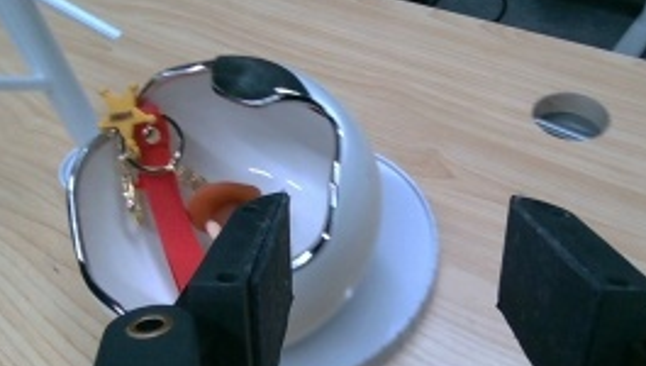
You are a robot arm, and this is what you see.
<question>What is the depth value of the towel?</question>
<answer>not visible</answer>
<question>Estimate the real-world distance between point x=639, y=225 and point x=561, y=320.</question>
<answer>roughly 245 mm</answer>
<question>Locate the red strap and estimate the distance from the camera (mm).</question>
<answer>x=171, y=213, 264 mm</answer>
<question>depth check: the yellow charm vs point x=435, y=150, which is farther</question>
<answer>point x=435, y=150</answer>
